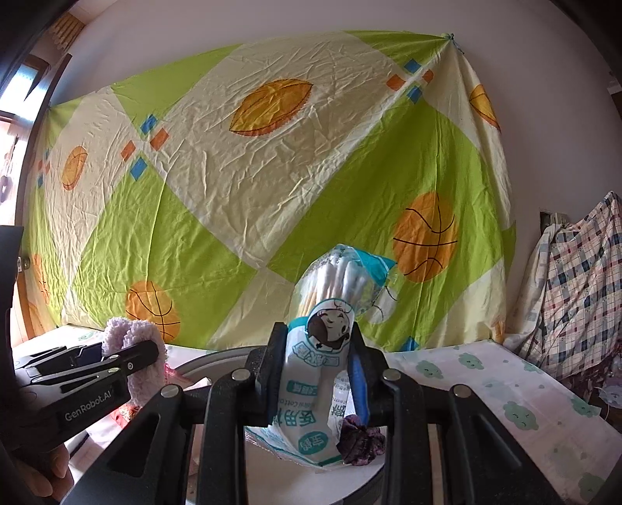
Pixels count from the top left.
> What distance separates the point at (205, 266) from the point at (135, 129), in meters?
Straight line: 0.359 meters.
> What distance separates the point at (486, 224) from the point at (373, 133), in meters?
Straight line: 0.271 meters.
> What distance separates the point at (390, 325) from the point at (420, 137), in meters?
Straight line: 0.365 meters.
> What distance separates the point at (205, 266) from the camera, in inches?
15.4 inches, roughly.
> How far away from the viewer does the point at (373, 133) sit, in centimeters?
Looks like 35.9 centimeters.
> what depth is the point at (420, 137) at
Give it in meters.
Around 0.375 meters.
